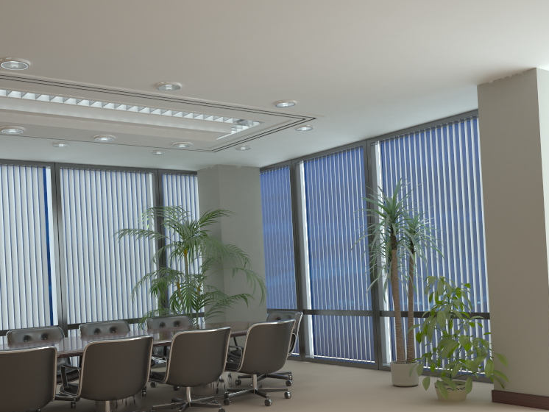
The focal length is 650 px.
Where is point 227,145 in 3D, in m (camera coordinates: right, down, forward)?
(-0.61, -0.78, 8.53)

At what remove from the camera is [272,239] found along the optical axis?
10.5 m

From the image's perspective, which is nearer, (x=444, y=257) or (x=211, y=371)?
(x=211, y=371)

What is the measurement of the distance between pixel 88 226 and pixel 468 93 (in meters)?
5.48

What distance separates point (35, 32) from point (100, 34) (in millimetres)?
425

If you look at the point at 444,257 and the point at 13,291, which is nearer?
the point at 444,257

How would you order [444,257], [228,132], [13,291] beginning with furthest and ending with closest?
1. [13,291]
2. [444,257]
3. [228,132]

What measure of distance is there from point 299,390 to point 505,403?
2.24m

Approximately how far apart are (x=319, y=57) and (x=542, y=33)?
1.68 meters

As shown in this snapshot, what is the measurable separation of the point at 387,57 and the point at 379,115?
79.1 inches

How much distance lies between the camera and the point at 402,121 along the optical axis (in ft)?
25.6

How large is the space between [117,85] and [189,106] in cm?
93

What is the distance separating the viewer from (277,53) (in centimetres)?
517

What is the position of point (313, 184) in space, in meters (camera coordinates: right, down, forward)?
(0.57, -0.31, 9.74)

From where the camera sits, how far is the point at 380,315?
845 centimetres

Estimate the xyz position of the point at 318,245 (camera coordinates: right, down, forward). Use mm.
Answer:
(645, 586, 9609)

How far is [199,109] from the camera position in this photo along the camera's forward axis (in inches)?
263

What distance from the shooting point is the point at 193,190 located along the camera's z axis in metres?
10.6

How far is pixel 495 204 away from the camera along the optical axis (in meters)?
6.24

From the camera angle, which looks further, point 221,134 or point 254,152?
point 254,152

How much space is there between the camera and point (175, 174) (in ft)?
33.7

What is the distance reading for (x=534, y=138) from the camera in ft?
19.6

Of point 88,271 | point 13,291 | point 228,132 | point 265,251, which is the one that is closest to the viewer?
point 228,132
